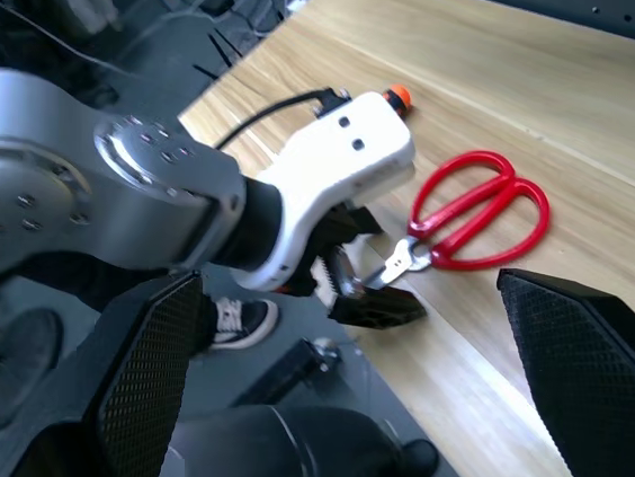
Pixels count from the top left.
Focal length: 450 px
[INFO] distance from camera to the spot at pixel 216,420: 0.358 m.
[INFO] the spot at pixel 551,42 depth estimate: 0.355 m.
[INFO] larger camera distance the spot at pixel 181,288 or the spot at pixel 500,396: The spot at pixel 500,396.
[INFO] the spot at pixel 401,133 observed depth: 0.204 m.
[INFO] viewer distance to the spot at pixel 629,98: 0.299 m.
[INFO] camera depth of the spot at pixel 591,406: 0.072 m.
